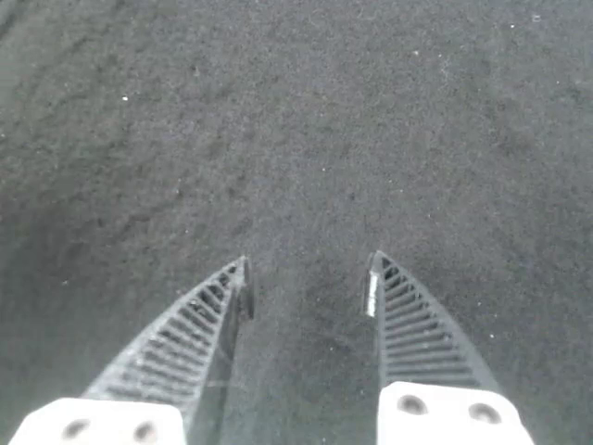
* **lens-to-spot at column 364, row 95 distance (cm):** 18
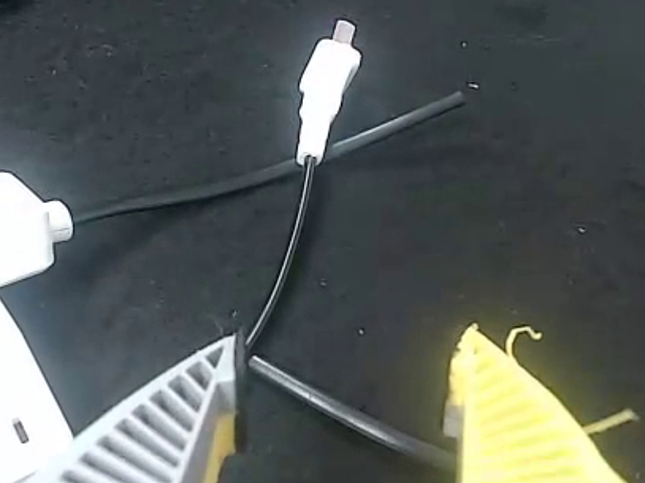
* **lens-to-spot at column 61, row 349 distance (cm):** 18
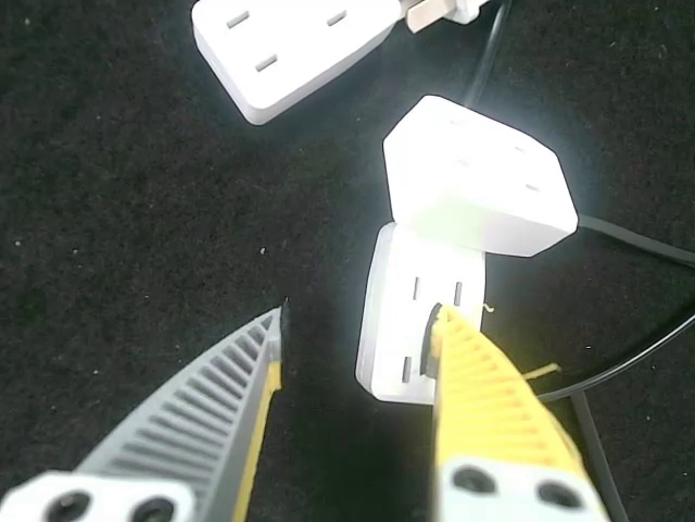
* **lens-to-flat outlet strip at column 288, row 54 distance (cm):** 13
